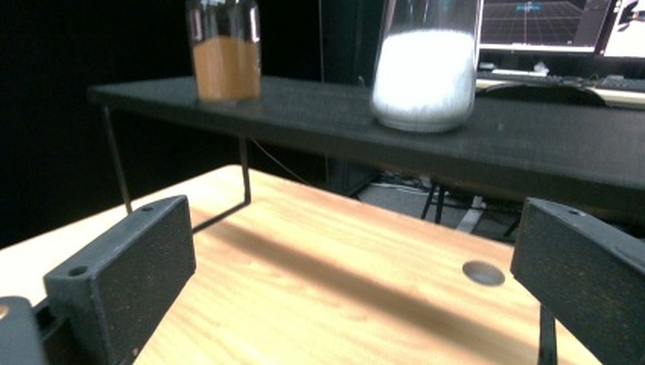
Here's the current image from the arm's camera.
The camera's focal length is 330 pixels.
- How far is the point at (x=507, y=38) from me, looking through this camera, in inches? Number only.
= 66.9
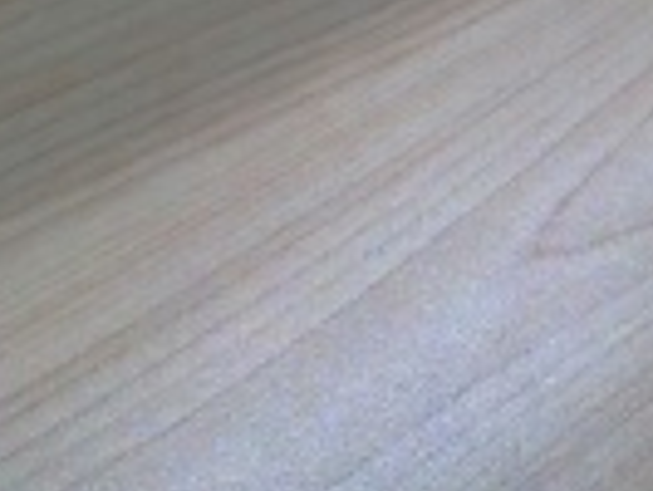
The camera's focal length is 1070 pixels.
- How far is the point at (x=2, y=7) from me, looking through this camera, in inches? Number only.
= 4.9
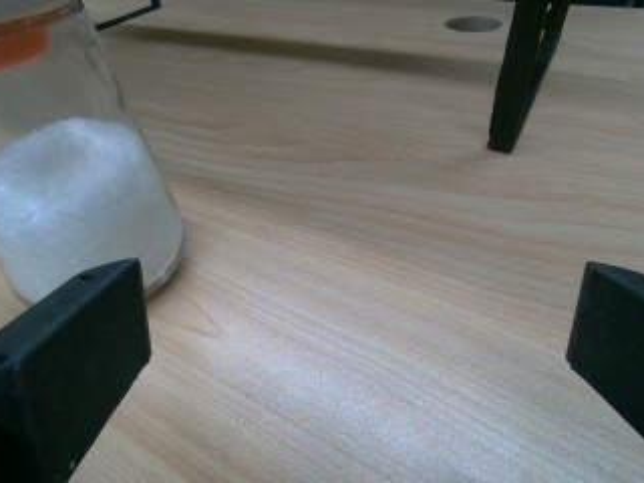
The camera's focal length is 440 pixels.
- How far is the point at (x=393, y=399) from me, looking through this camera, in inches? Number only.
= 4.7
